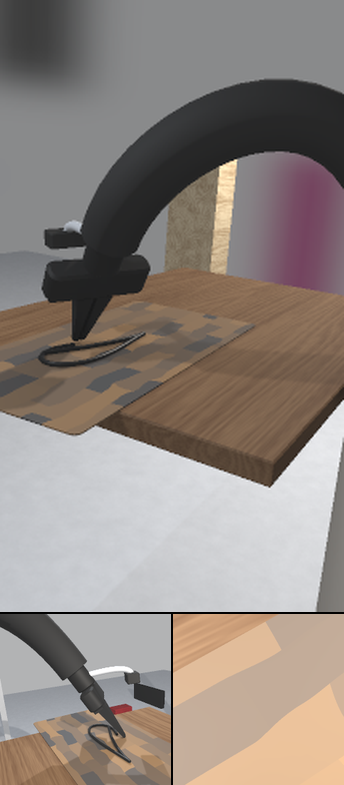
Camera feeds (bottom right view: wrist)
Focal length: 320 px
<question>Compute the depth of point <235, 740> in camera coordinates. Use inches.</question>
<answer>Approx. 5.4 in</answer>
<question>Say the depth of point <258, 659>. Use inches.</question>
<answer>Approx. 5.7 in</answer>
<question>i need the depth for point <200, 713>
Use inches.</question>
<answer>Approx. 5.4 in</answer>
